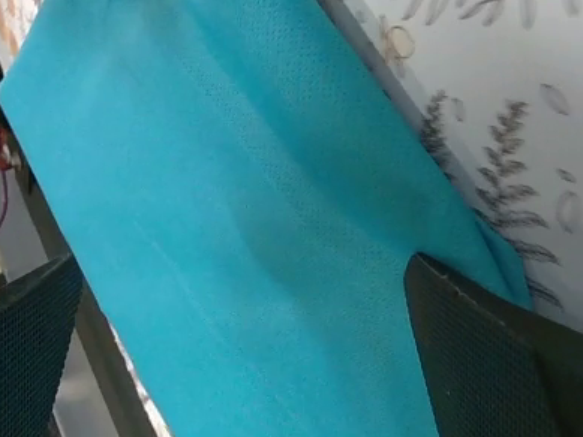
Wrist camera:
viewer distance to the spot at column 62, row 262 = 5.3 inches.
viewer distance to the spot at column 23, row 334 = 4.3 inches.
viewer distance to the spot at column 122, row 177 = 9.4 inches.
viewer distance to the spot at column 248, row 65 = 6.8 inches.
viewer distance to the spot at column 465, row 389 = 4.5 inches.
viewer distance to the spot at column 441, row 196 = 5.5 inches.
